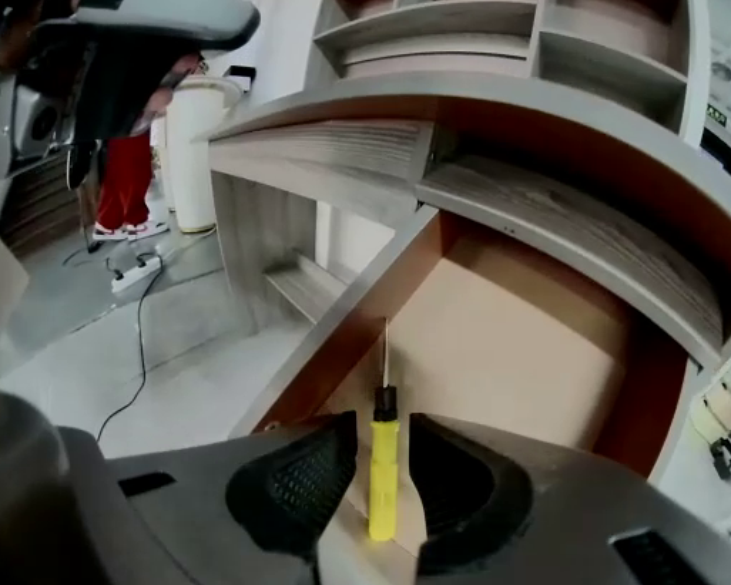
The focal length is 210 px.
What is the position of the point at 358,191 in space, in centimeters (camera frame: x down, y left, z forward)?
(-7.7, 0.6, 15.7)

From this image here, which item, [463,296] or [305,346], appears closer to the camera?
[305,346]

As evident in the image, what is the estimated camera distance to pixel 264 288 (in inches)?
30.56

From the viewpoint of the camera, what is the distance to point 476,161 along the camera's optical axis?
0.114 metres

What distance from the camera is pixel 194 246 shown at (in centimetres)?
87.3

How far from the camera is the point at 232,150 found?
1.030ft

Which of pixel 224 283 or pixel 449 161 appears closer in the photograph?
pixel 449 161

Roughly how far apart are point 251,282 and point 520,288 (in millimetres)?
796

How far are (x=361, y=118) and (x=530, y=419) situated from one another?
0.233 meters

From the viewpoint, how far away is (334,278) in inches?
26.94

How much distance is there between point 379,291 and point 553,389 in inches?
5.09

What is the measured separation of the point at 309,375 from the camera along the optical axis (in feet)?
0.371

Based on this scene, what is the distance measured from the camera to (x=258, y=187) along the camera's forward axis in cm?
59.9

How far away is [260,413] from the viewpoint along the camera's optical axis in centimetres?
9.9

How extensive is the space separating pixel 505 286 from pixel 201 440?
841mm

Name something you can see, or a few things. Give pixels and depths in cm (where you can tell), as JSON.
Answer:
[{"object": "drawer", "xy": [536, 325], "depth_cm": 11.7}, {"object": "yellow screwdriver", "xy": [384, 488]}]

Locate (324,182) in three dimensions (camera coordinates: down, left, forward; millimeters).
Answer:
(-98, 37, 181)

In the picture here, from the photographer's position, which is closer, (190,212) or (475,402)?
(475,402)
